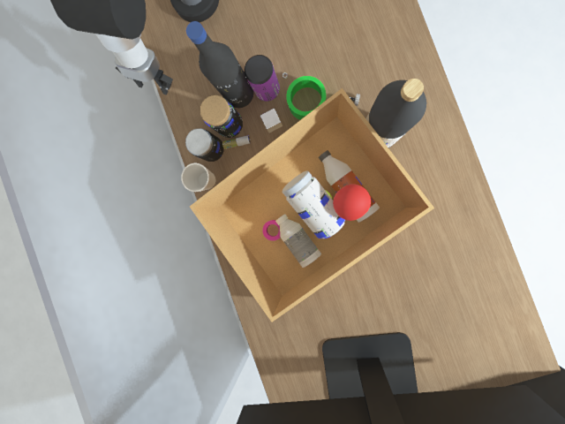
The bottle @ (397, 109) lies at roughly 531 mm from the camera.
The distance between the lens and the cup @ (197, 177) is 841 mm.
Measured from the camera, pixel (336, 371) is 806 mm away.
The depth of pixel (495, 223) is 766 mm.
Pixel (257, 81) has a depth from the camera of 708 mm.
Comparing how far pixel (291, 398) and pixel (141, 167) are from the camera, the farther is pixel (141, 167).
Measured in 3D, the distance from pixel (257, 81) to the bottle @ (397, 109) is 328 mm.
